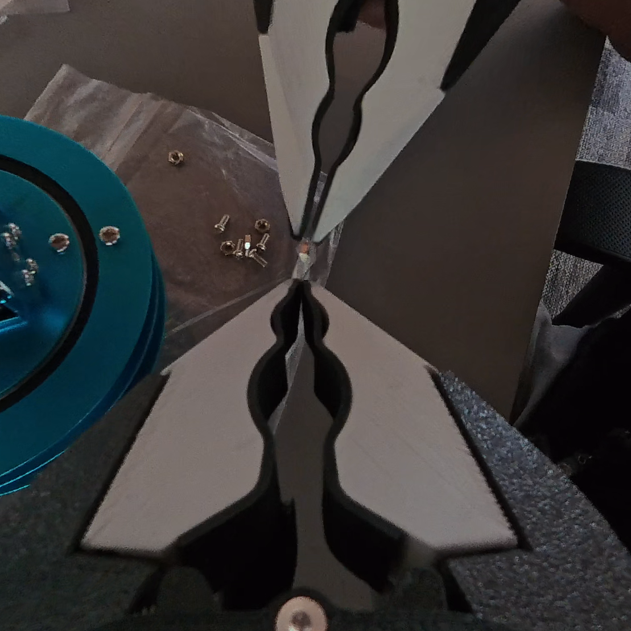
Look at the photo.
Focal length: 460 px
> Pixel (563, 139) or the plastic bag at (128, 131), farther from camera?
Pixel (563, 139)
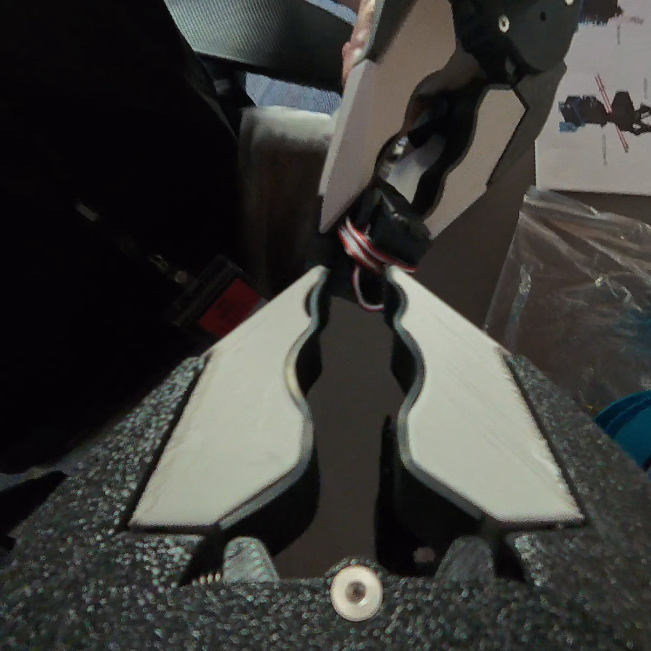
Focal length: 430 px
> Pixel (285, 155) or pixel (479, 536), farther from camera?
Pixel (285, 155)
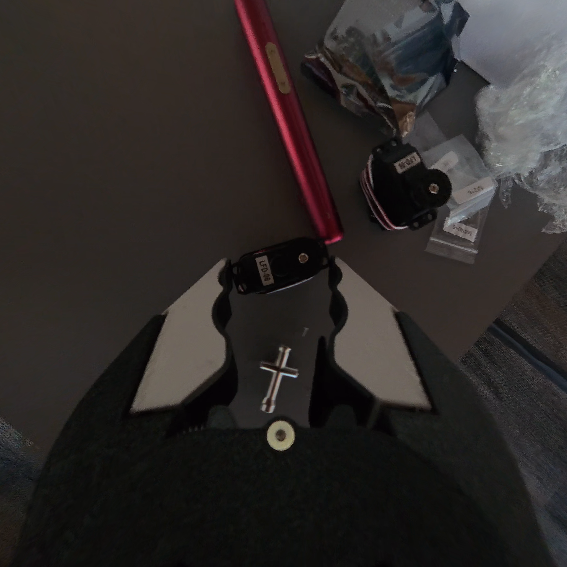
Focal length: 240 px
> The black servo at (276, 270) or the silver cross wrench at (277, 372), farther from camera?
The silver cross wrench
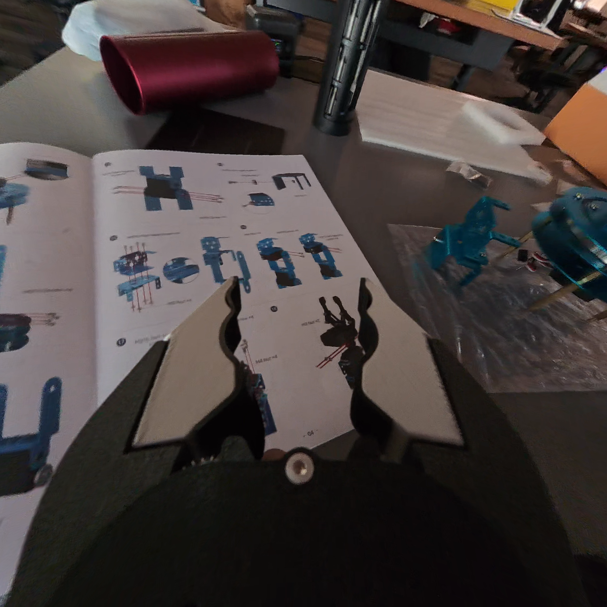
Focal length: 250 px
> The dark red cylinder at (190, 69) or the open instruction booklet at (197, 229), farther from camera?
The dark red cylinder
